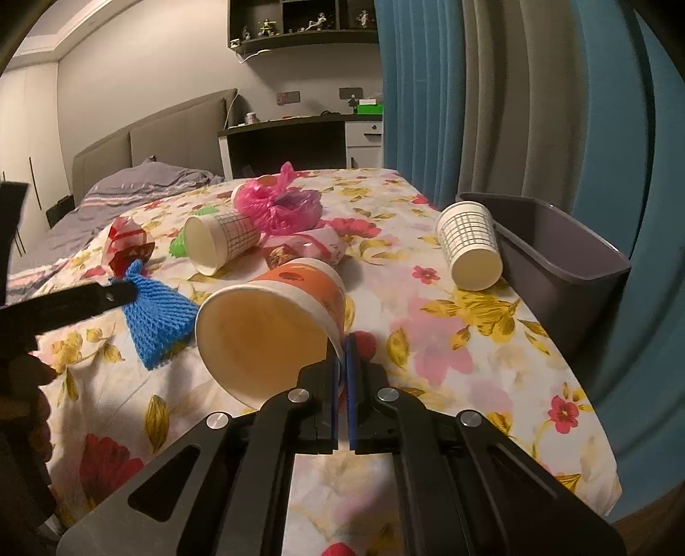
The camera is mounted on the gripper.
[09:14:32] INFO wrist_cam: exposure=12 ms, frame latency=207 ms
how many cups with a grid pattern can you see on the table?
two
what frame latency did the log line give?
207 ms
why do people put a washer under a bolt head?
it spreads the load over a wider area and helps protect the surface.
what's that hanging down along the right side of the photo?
blue and grey-brown curtains
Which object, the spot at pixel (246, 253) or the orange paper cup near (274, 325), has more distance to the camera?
spot at pixel (246, 253)
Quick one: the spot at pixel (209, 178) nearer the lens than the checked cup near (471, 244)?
nope
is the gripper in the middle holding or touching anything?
yes, its jaws are at the rim of an orange and white paper cup.
